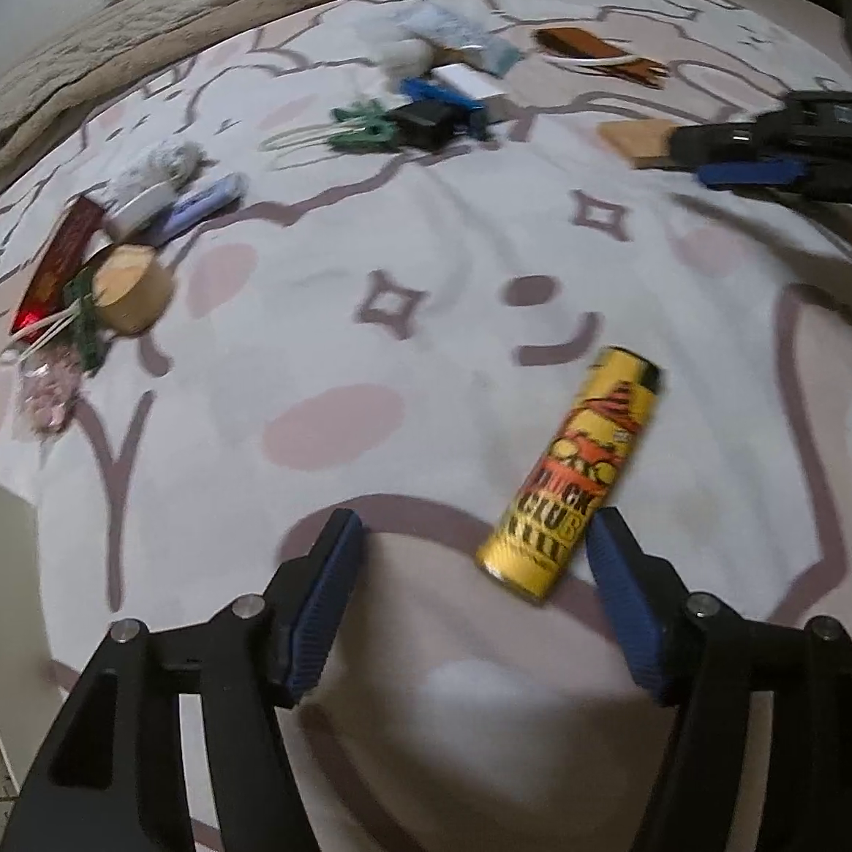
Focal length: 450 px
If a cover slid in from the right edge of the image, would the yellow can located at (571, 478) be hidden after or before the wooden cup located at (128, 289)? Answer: before
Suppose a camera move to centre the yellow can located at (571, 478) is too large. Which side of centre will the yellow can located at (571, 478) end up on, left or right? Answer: left
